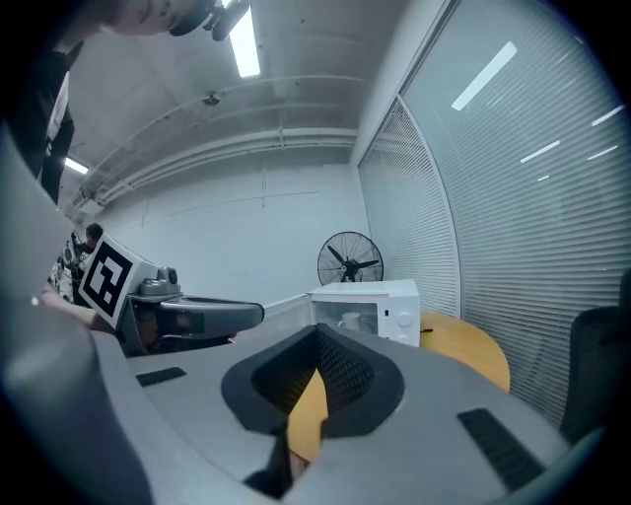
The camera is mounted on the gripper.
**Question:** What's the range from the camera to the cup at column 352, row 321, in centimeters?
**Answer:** Roughly 55.9 cm.

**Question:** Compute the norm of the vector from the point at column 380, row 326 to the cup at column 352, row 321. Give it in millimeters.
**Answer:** That's roughly 121 mm.

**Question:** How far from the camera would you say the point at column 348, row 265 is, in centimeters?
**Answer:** Close to 150.7 cm.

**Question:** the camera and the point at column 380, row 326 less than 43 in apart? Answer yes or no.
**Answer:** yes

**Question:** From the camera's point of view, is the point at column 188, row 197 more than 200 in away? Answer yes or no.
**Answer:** no

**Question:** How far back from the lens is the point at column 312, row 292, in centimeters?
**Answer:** That's 63.4 cm.

